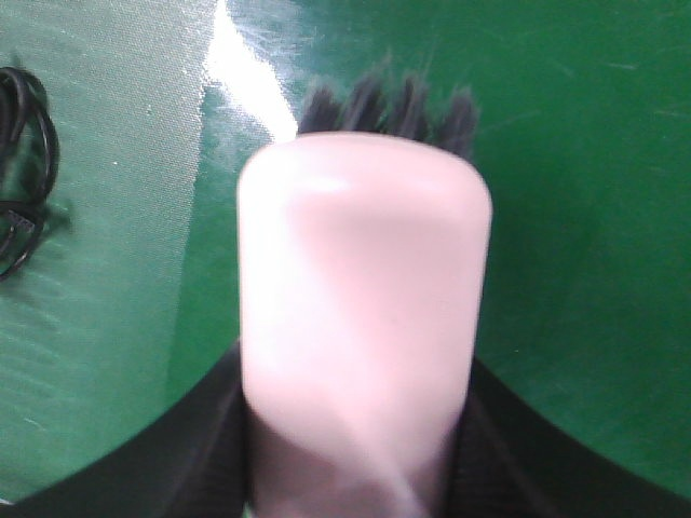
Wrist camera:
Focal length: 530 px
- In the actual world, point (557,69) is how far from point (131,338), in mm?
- Roughly 232 mm.
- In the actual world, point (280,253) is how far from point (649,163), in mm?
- Roughly 195 mm.
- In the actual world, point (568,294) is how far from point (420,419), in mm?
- Roughly 172 mm.
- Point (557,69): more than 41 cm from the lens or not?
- no
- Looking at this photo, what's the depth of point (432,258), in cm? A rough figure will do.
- The depth is 9 cm.
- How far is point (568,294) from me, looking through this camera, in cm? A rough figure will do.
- Its depth is about 24 cm.
